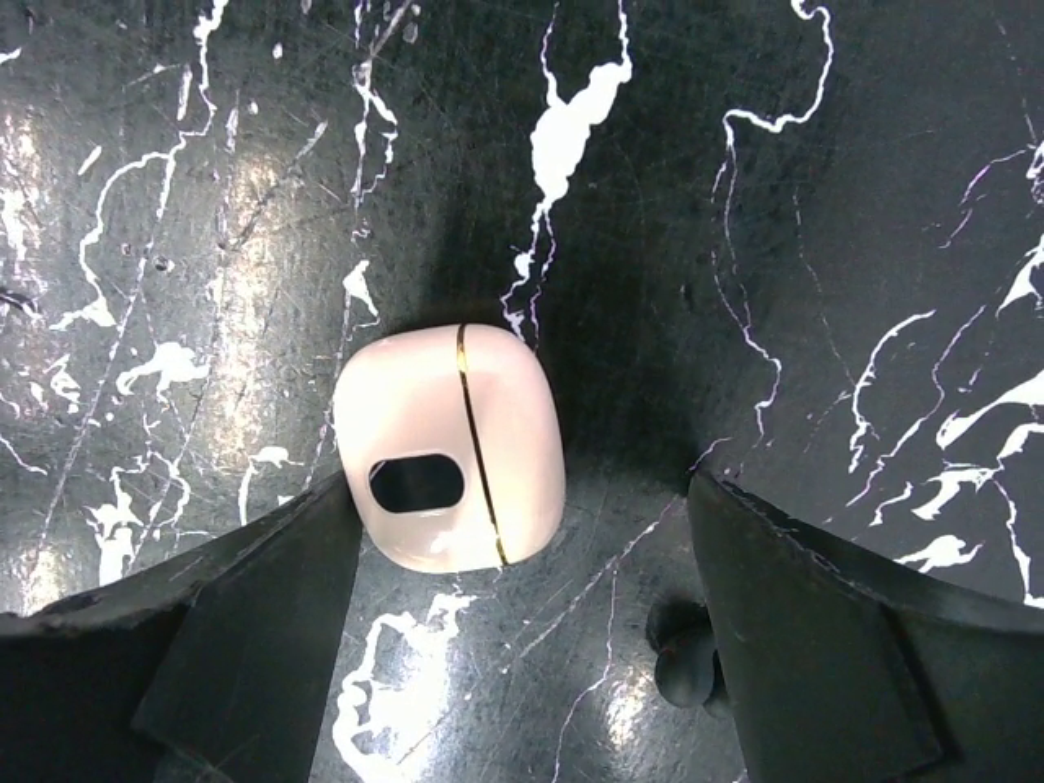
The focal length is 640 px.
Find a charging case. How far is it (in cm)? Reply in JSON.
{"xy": [449, 449], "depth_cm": 12.2}
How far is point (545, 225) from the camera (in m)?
0.131
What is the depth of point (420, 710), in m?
0.180
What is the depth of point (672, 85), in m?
0.121
